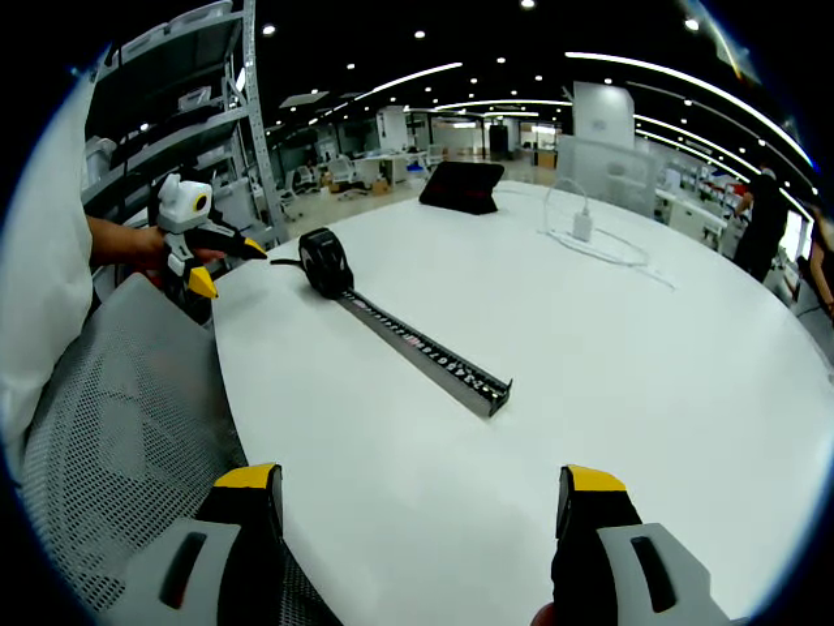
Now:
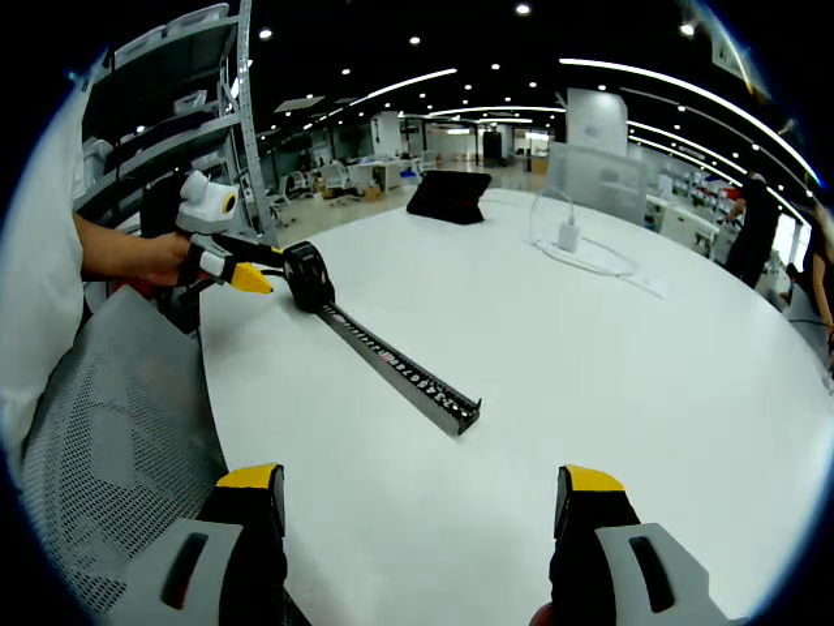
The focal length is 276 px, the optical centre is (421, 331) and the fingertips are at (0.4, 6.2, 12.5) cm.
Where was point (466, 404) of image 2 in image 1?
[497, 386]
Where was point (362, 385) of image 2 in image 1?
[385, 370]
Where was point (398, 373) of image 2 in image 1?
[425, 356]
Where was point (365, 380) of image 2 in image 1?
[388, 364]
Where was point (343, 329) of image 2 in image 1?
[364, 314]
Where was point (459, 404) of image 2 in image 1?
[490, 386]
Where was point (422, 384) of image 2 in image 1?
[451, 366]
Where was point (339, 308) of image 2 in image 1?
[359, 294]
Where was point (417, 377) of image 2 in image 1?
[445, 360]
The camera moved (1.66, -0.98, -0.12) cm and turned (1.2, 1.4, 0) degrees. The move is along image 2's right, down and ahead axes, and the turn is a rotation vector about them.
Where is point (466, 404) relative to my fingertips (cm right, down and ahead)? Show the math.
Same point in image 1: (497, 386)
Lens distortion: small
With the camera's turn undone = (497, 386) rotated by (-1.2, -1.4, 0) degrees = (490, 392)
Parallax in x = 490 − 466 = 24 px
Pixels from centre = 490 − 421 = 69 px
Depth = (focal length × move right − pixels from centre × move ahead) / parallax = (276 × 1.66 − 69 × (-0.12)) / 24 = (458.16 − (-8.28)) / 24 = 466.44 / 24 = 19.4 cm
Right of the camera ≈ 3.3 cm
Down from the camera ≈ 5.4 cm
From the fingertips = (right, down, depth) − fingertips = (3.3, 5.4, 19.4) − (0.4, 6.2, 12.5) = (2.9, -0.8, 6.9) cm
Between the fingers? no
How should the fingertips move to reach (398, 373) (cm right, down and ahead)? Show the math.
Same point in image 1: (425, 356)
Lens distortion: small
With the camera's turn undone = (425, 356) rotated by (-1.2, -1.4, 0) degrees = (418, 362)
Parallax in x = 418 − 398 = 20 px
Pixels from centre = 418 − 421 = -3 px
Depth = (focal length × move right − pixels from centre × move ahead) / parallax = (276 × 1.66 − (-3) × (-0.12)) / 20 = (458.16 − 0.36) / 20 = 457.8 / 20 = 22.9 cm
Right of the camera = (x − centre x) × depth / focal length = (398 − 421) × 22.9 / 276 = -1.9 cm
Down from the camera = (y − centre y) × depth / focal length = (373 − 331) × 22.9 / 276 = 3.5 cm
From the fingertips = (right, down, depth) − fingertips = (-1.9, 3.5, 22.9) − (0.4, 6.2, 12.5) = (-2.3, -2.7, 10.4) cm
Between the fingers? no
